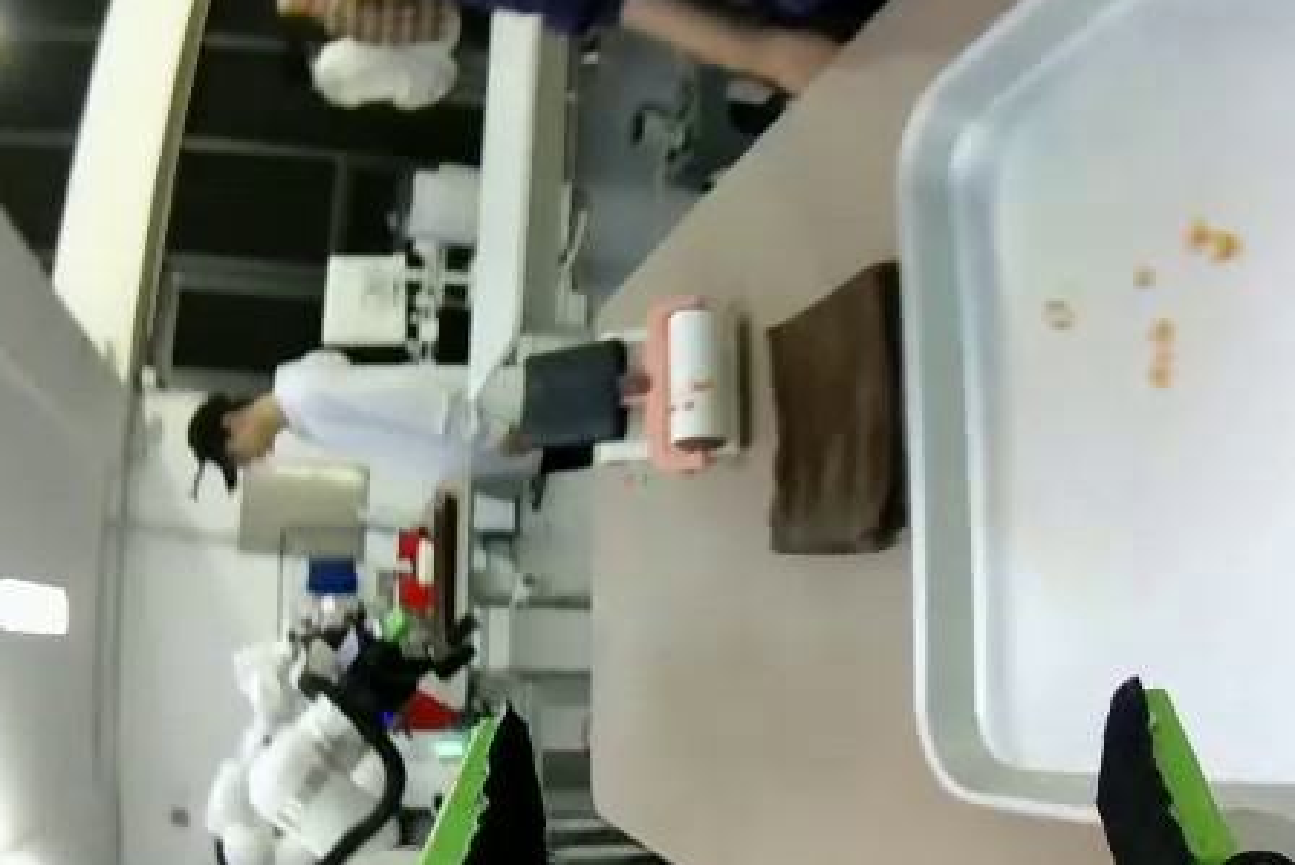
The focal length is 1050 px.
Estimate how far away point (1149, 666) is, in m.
0.369
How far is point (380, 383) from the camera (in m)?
2.598
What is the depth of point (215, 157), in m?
6.499
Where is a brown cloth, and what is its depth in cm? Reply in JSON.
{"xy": [839, 473], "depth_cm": 61.7}
